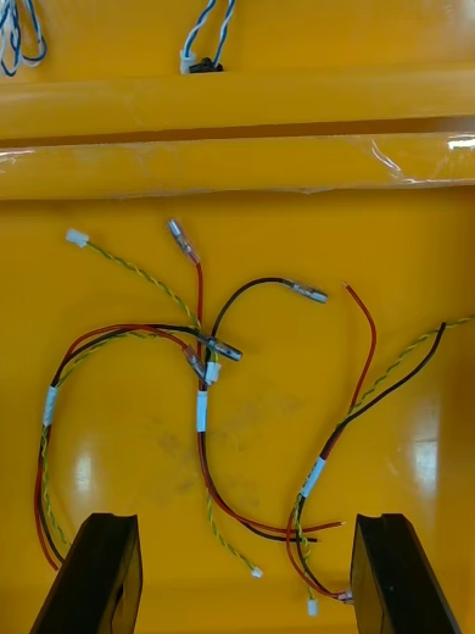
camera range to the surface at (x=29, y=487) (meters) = 0.26
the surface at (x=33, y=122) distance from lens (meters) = 0.14
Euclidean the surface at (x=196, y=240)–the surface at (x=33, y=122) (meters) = 0.09
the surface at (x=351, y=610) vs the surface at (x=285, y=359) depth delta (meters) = 0.06
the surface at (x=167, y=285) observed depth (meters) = 0.22
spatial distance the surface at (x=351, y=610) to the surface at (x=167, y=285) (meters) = 0.23
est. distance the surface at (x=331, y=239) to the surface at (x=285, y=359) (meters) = 0.06
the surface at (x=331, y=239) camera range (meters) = 0.22
